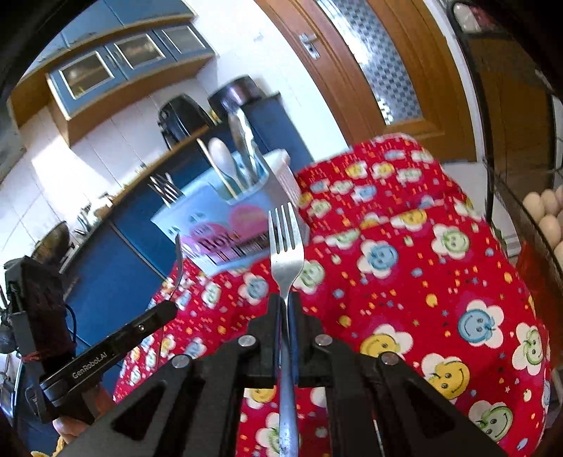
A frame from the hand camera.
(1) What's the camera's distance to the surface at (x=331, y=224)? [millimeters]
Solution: approximately 285 millimeters
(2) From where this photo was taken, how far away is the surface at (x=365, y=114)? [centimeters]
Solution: approximately 104.9 centimeters
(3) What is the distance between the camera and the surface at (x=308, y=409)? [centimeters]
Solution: approximately 12.4 centimeters
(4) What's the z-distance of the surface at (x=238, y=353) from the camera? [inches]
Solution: approximately 2.8 inches
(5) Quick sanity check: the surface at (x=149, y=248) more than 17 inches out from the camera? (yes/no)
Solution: yes
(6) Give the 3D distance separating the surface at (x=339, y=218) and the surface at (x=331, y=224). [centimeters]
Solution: approximately 1.4 centimeters
